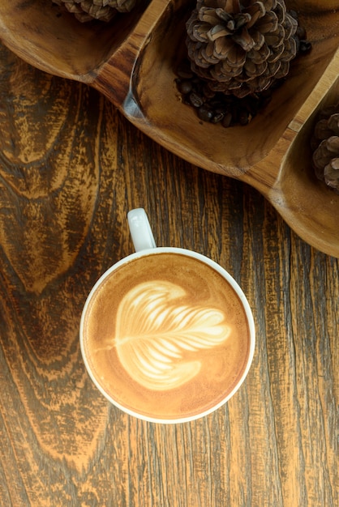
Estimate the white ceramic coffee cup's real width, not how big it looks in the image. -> Roughly 94 mm
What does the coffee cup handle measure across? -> Roughly 11 mm
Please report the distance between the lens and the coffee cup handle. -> Roughly 484 mm
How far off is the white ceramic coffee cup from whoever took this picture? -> Roughly 478 mm
